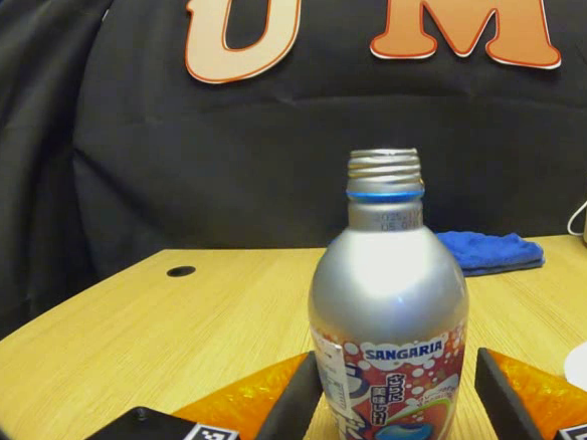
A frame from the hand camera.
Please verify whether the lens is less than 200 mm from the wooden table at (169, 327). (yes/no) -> No
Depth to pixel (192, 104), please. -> Pixel (192, 104) sits about 23.3 in away.
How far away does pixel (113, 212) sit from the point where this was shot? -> 27.1 in from the camera.
